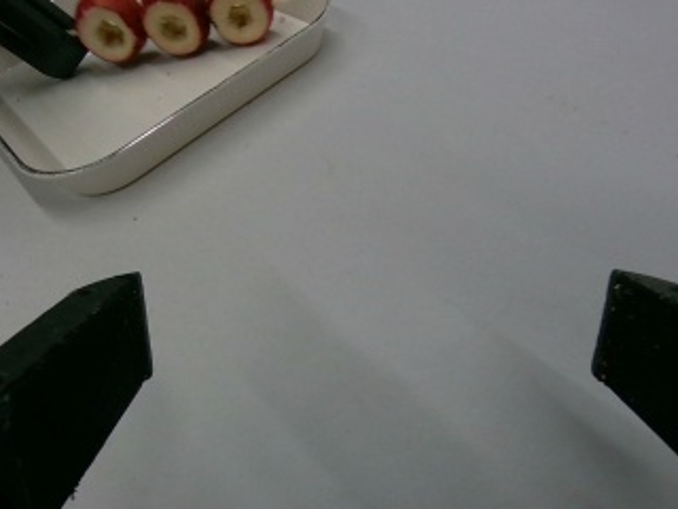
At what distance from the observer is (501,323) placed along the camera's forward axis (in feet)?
0.410

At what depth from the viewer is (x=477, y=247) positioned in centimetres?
14.0

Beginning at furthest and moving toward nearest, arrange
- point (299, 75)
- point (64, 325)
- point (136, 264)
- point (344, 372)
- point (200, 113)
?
1. point (299, 75)
2. point (200, 113)
3. point (136, 264)
4. point (344, 372)
5. point (64, 325)

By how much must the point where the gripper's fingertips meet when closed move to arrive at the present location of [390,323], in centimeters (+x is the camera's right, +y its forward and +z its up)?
(0.8, 1.6, -1.3)

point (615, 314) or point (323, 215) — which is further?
point (323, 215)

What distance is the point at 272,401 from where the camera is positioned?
120mm

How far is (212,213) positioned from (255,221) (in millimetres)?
17

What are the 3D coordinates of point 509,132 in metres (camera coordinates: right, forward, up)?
(0.061, 0.166, 0.044)

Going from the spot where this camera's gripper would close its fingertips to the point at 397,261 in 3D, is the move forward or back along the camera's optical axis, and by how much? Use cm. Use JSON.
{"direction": "forward", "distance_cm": 2.8}

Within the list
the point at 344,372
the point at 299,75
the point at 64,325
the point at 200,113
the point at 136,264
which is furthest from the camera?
the point at 299,75

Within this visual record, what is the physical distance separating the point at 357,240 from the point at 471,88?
8.5 centimetres

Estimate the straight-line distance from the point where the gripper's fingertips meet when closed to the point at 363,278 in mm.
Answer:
26

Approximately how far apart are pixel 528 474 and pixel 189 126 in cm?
15.8

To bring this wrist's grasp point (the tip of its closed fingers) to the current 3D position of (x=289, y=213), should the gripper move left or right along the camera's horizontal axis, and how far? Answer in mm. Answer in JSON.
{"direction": "left", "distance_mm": 23}

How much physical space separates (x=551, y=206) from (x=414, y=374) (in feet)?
0.231

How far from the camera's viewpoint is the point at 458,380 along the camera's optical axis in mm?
117

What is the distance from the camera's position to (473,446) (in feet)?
0.355

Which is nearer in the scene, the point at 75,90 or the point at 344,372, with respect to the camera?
the point at 344,372

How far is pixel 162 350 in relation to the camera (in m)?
0.133

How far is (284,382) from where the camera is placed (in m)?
0.123

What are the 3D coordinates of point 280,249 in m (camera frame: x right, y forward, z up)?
(-0.019, 0.149, 0.002)

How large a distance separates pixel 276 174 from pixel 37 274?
3.57 inches

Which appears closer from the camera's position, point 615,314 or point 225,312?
point 615,314

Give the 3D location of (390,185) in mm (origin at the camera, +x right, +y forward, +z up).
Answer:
(18, 159, 24)

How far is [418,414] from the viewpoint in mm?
114

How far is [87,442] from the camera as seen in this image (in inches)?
2.70

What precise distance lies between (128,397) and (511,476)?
0.083 metres
